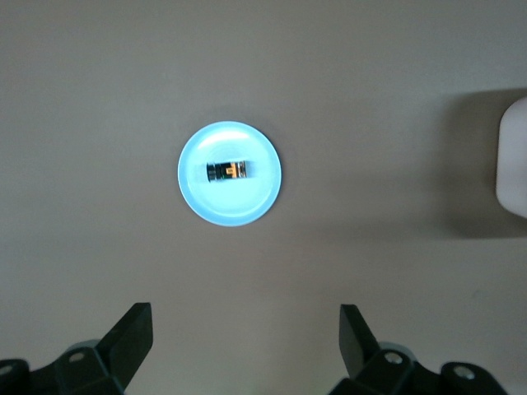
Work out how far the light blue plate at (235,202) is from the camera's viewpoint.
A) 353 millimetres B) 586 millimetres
B

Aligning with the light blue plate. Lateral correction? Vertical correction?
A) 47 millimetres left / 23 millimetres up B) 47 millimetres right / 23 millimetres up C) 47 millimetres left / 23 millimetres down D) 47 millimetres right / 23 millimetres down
A

